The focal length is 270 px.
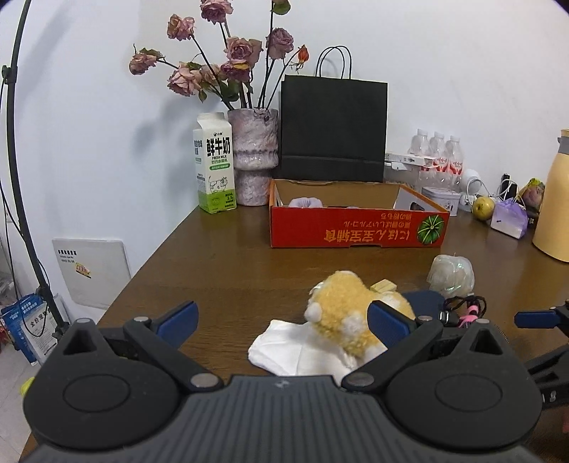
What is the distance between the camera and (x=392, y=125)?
2.232 ft

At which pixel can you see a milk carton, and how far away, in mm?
[215,167], 576 mm

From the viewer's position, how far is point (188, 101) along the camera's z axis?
65.8 centimetres

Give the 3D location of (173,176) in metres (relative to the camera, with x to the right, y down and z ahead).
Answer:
(-0.333, -0.185, 0.745)

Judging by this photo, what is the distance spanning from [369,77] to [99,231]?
3.411ft

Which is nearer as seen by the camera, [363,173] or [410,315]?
[410,315]

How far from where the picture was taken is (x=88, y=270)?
0.87 m

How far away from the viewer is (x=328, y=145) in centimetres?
60.2

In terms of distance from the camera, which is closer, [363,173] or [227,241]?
[227,241]

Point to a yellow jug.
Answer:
(553, 199)

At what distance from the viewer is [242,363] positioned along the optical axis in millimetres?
220

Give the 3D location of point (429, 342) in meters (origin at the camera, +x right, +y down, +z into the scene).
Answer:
(0.049, 0.036, 0.075)

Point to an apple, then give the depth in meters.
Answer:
(482, 206), 0.586 meters

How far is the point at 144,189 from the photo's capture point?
0.76m

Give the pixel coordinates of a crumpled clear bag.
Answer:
[451, 274]

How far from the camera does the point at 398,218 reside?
1.378 feet

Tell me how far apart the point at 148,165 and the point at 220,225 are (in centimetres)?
39.9

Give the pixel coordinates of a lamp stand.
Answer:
[14,142]

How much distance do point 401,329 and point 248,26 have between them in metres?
0.80

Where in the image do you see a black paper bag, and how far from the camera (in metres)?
(332, 128), 0.587 metres

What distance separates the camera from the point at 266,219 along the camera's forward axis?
57.0 cm

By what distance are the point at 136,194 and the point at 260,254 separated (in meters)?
0.58

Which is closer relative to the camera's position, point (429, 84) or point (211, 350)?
point (211, 350)
